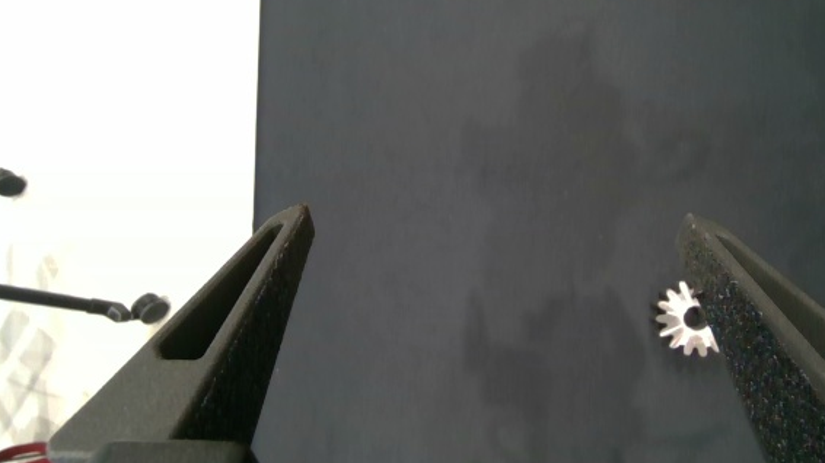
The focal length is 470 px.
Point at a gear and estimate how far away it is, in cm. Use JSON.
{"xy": [694, 337], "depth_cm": 32.4}
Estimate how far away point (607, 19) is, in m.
0.382
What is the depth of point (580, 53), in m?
0.384
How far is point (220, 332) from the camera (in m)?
0.081
